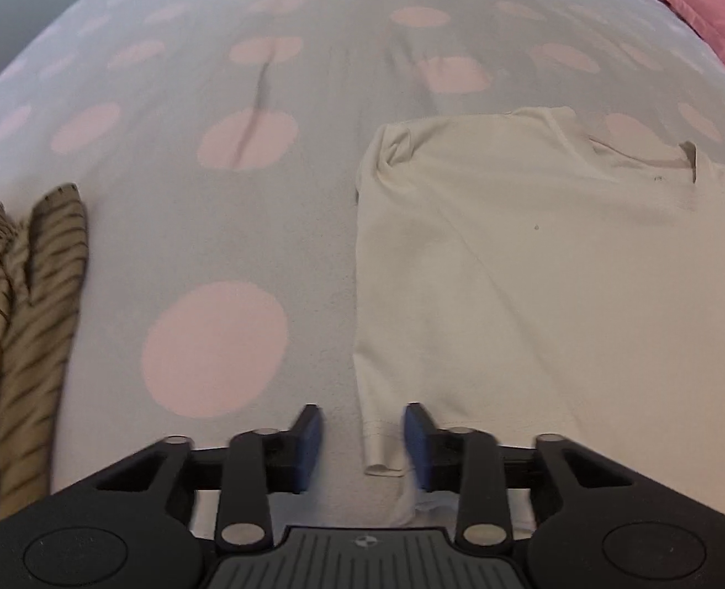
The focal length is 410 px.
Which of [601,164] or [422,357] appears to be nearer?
[422,357]

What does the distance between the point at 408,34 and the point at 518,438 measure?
1.245 feet

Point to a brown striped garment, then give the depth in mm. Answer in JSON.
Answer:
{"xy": [32, 306], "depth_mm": 177}

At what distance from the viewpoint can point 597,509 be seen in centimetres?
5.8

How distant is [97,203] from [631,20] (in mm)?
867

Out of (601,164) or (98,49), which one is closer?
(601,164)

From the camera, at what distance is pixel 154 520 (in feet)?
0.187

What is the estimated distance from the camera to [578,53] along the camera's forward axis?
0.373m

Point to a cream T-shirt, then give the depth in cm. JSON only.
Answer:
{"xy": [528, 278], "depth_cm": 20.5}

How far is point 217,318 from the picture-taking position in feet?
0.628

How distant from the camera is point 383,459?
0.509 ft

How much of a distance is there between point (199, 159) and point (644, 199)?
0.317 meters

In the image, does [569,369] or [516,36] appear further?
[516,36]

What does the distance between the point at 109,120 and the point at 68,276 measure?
179 millimetres

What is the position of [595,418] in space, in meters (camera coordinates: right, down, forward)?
(0.109, 0.057, 0.163)

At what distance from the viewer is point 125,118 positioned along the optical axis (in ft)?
0.932

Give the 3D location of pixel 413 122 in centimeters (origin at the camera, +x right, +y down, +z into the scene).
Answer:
(3.5, -11.8, 26.2)

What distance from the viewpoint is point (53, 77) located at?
36.2 cm

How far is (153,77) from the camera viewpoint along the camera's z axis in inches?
12.57
